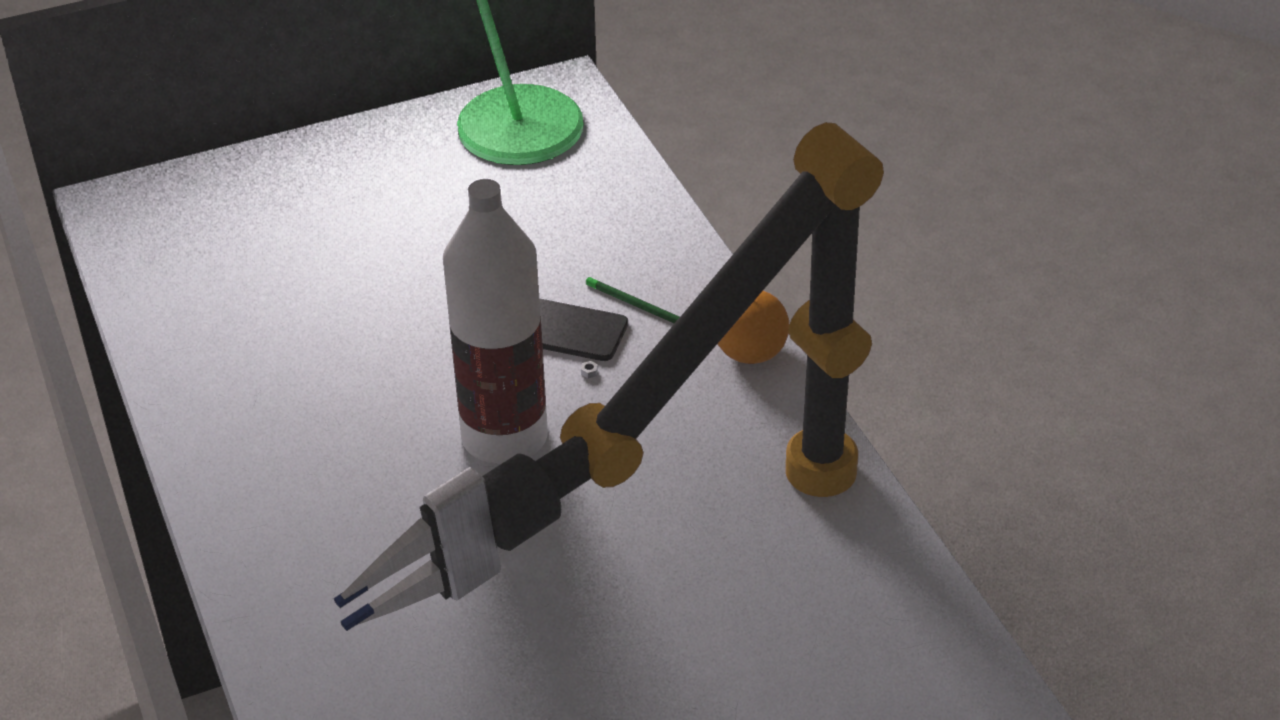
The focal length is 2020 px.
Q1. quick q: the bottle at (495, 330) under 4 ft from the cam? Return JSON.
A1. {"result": false}

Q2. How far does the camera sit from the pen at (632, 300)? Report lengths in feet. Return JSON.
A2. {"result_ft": 7.1}

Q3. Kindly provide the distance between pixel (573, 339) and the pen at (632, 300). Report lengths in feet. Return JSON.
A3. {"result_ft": 0.3}

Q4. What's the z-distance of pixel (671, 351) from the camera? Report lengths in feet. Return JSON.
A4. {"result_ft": 5.8}

